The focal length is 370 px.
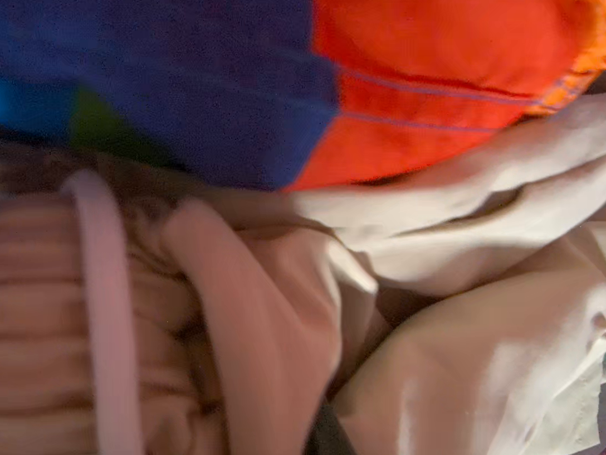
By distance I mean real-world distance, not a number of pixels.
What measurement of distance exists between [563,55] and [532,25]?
13 millimetres

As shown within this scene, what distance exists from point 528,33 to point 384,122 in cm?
3.4

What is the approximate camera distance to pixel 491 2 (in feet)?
0.234

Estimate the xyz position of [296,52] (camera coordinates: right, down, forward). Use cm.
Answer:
(-0.1, -2.5, 5.6)

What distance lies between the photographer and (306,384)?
76 millimetres

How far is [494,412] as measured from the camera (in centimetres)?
13.9

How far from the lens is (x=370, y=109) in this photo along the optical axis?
6.9cm

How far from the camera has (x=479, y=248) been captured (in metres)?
0.142

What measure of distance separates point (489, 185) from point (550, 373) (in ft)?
0.254

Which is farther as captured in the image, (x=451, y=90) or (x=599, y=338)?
(x=599, y=338)

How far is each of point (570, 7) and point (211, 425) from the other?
0.344 ft

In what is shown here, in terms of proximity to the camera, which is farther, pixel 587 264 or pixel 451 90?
pixel 587 264

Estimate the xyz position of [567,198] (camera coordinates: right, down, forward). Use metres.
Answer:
(0.090, -0.010, 0.144)

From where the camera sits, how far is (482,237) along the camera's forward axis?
0.136 metres

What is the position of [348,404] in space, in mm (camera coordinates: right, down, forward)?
(13, 52, 127)

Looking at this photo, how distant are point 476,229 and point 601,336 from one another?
0.302ft

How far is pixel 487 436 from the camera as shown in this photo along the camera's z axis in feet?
0.453

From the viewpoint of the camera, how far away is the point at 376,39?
0.065 m

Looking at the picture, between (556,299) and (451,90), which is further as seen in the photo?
(556,299)

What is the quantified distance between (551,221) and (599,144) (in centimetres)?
2.9

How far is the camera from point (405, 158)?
0.085 meters
